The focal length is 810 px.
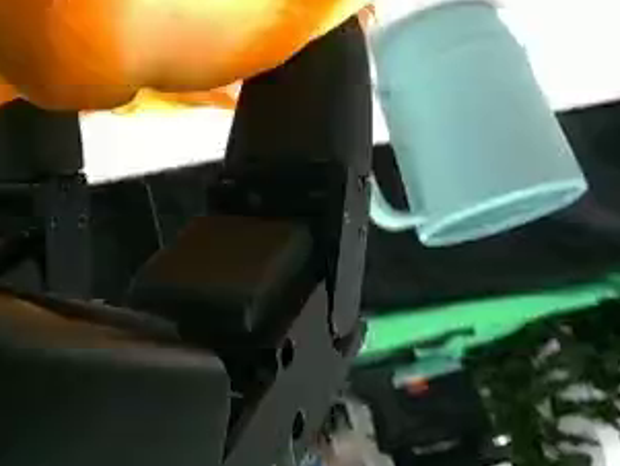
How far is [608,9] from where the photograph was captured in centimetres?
42.8

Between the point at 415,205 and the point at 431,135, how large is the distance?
0.108ft

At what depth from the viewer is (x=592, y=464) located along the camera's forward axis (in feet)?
12.71

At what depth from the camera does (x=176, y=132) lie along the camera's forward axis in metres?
0.42

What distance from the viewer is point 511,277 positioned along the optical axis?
890 mm

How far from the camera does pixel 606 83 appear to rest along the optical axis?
1.849 ft

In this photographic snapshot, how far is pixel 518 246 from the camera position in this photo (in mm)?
900

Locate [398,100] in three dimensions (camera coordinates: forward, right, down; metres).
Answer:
(0.372, 0.040, -0.061)

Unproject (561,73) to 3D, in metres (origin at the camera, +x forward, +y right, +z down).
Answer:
(0.514, 0.157, -0.101)

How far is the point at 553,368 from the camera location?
3927 mm

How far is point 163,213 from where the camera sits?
78.0 centimetres

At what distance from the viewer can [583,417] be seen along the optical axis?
3877mm

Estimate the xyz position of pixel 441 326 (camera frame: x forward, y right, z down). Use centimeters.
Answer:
(95.3, 14.8, 10.5)
